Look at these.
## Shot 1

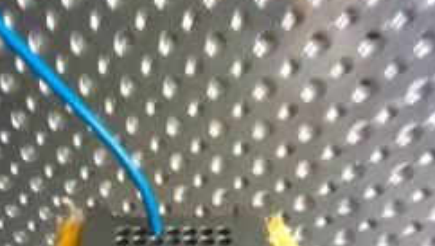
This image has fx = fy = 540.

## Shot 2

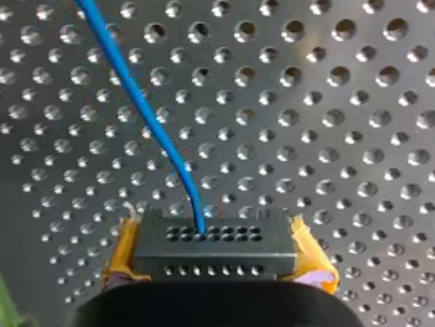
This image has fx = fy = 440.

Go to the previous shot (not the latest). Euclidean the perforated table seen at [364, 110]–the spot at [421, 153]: 3.3 centimeters.
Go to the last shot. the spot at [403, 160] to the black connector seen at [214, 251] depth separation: 10.2 centimeters.
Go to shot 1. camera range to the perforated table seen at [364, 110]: 23.5 centimeters.
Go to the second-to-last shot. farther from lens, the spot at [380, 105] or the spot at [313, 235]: The spot at [313, 235].
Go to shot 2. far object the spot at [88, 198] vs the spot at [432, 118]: The spot at [88, 198].
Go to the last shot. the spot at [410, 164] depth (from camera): 21.3 centimeters.
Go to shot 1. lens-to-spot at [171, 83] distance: 24.1 centimeters.
